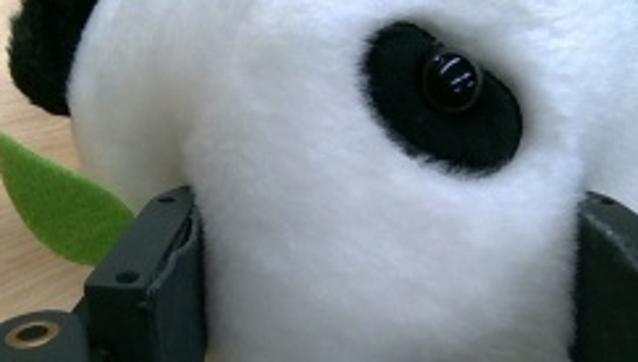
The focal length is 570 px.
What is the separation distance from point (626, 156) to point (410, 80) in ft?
0.119

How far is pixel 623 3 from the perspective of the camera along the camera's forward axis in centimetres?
8.4

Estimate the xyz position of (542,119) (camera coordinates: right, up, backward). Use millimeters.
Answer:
(31, 9, -80)

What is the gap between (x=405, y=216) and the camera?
0.074 metres

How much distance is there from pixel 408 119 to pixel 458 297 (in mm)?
25

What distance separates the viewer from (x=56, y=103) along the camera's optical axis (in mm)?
118

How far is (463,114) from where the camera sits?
0.258 feet

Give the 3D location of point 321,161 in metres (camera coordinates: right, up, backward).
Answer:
(0.000, 0.002, -0.074)

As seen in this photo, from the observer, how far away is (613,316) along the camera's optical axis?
0.069 meters

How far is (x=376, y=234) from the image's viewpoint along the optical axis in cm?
7.3

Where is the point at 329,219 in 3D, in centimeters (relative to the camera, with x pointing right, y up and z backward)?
(0.1, -0.5, -7.3)

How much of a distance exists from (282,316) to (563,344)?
0.133 feet

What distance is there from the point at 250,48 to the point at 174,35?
0.70 inches

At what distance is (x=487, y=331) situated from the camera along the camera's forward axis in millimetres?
76

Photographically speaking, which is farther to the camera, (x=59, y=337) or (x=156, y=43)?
(x=156, y=43)

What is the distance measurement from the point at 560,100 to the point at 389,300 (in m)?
0.037

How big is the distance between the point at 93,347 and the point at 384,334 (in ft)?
0.116

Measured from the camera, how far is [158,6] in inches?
3.74

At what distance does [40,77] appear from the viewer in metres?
0.114

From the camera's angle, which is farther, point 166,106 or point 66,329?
point 166,106
